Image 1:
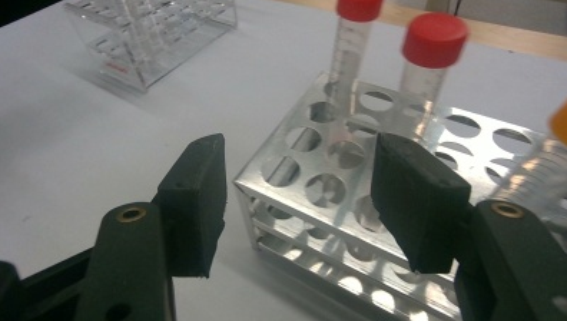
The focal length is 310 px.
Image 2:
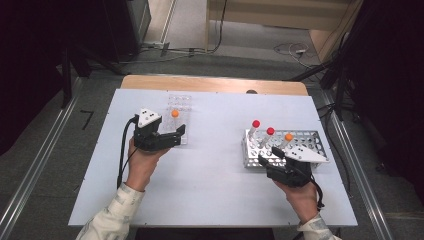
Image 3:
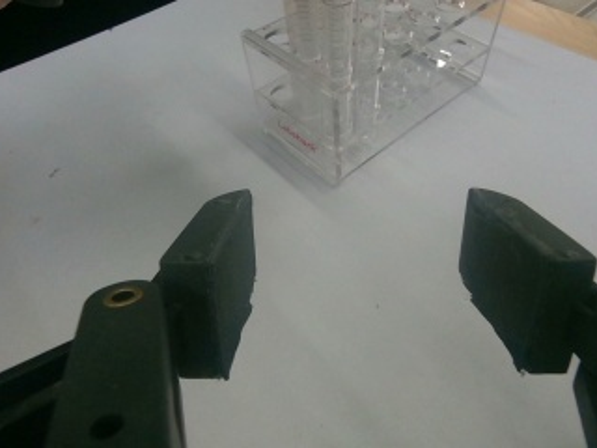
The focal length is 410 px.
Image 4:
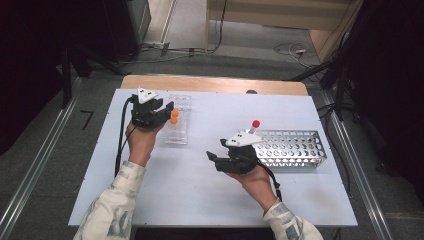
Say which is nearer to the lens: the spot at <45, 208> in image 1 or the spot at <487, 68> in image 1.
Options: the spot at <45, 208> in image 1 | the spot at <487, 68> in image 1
the spot at <45, 208> in image 1
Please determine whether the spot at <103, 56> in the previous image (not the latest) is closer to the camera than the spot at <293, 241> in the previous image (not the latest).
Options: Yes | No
No
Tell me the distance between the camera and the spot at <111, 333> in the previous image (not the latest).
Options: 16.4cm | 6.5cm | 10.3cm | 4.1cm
6.5cm
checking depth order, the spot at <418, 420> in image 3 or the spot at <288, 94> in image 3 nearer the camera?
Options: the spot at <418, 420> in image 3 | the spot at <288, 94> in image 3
the spot at <418, 420> in image 3
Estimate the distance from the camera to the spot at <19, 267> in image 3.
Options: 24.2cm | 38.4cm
24.2cm
